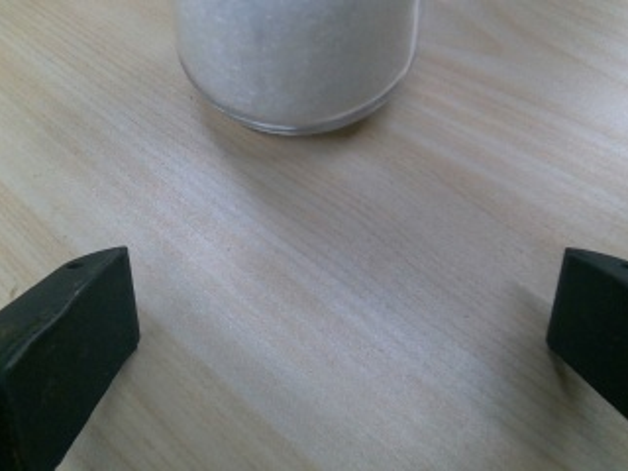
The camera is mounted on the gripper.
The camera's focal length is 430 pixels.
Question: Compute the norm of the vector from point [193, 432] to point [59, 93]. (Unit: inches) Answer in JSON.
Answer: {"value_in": 5.6}

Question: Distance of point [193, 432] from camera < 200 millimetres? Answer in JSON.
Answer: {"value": true}

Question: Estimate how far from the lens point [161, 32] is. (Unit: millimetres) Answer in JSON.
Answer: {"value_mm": 187}

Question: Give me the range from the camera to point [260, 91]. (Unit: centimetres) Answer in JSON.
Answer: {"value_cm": 13.5}

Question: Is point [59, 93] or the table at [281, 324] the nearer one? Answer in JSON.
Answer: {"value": "table at [281, 324]"}

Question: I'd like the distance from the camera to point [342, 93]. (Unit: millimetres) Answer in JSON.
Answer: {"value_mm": 138}

